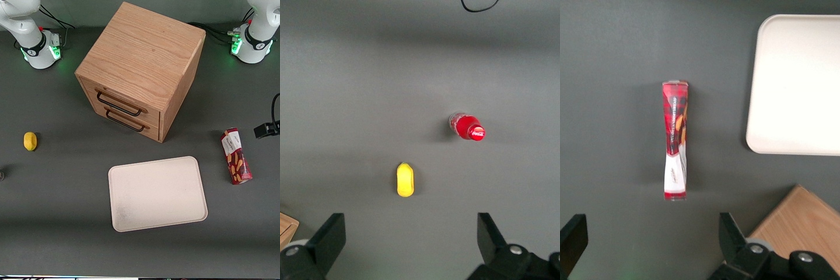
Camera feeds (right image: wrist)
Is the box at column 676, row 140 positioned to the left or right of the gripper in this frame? right
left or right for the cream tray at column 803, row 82 right
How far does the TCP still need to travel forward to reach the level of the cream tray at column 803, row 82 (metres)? 0.310 metres
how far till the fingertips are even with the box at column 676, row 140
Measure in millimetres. 223 millimetres
